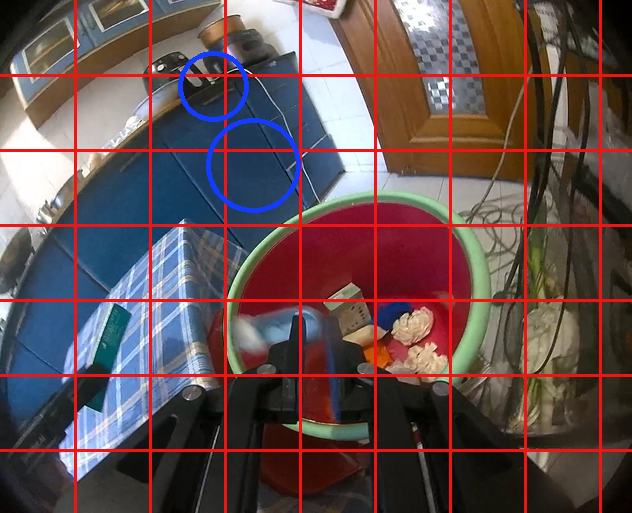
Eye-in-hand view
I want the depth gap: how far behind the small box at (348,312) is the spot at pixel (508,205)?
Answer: 390 mm
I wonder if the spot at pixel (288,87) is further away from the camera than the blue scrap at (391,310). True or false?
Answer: true
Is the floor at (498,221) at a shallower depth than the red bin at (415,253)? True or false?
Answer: false
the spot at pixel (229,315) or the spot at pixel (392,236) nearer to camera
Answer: the spot at pixel (229,315)
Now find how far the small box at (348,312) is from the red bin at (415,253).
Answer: 146 mm
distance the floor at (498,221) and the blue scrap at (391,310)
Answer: 743 mm
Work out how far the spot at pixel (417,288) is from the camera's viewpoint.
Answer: 350 mm
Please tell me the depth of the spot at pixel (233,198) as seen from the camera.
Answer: 879 mm
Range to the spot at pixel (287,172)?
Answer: 1061 mm
